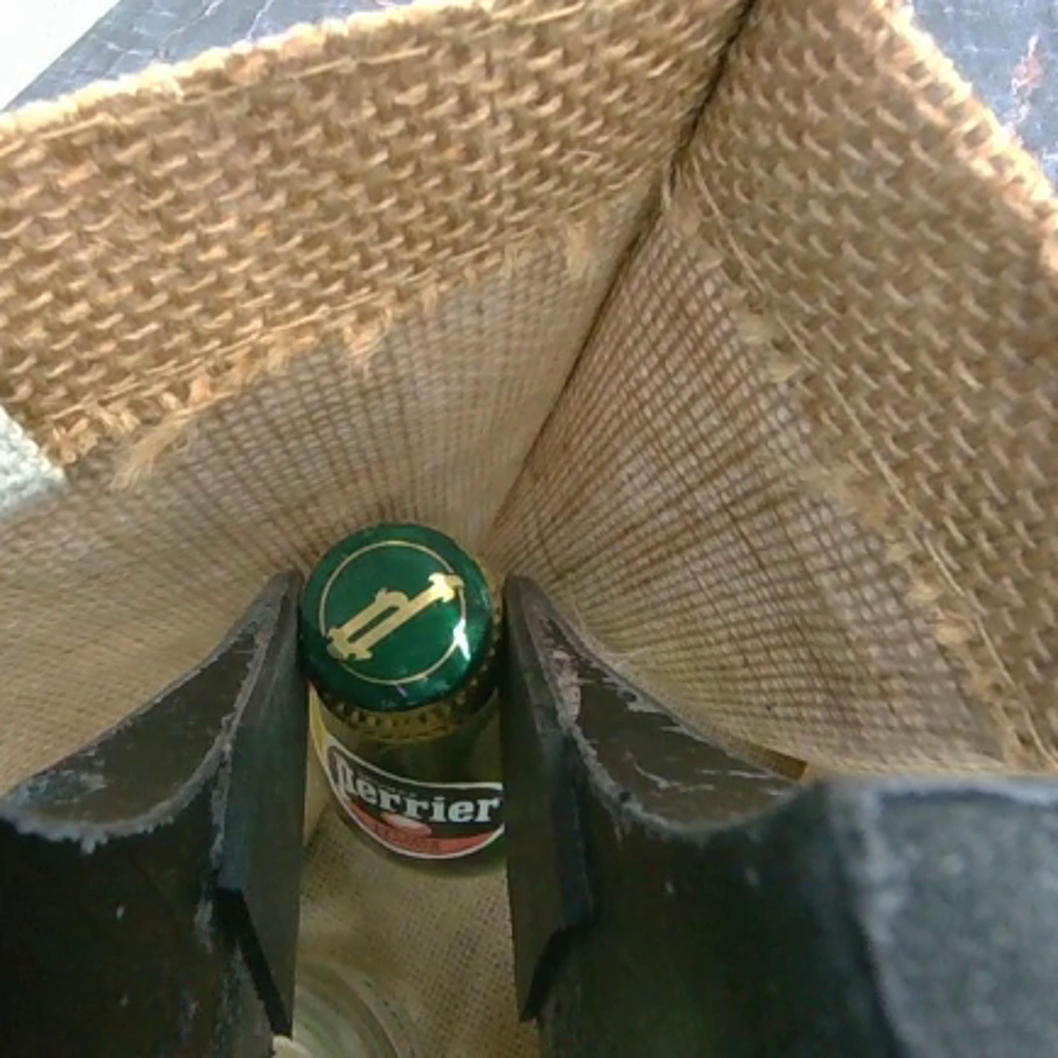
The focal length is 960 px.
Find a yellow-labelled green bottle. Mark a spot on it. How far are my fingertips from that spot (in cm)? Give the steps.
Where the fingertips would meet: at (406, 594), depth: about 14.9 cm
Yellow-labelled green bottle: at (398, 608), depth: about 11.9 cm
Ahead = object depth - fingertip depth = 11.9 - 14.9 = -3.0 cm
Right of the fingertips: about -0.1 cm
Down from the fingertips: about -0.2 cm
Total distance = sqrt(ahead^2 + right^2 + down^2) = sqrt((-3.0)^2 + (-0.1)^2 + (-0.2)^2) = 3.0 cm
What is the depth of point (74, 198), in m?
0.062
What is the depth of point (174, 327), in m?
0.075
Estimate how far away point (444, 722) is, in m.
0.118
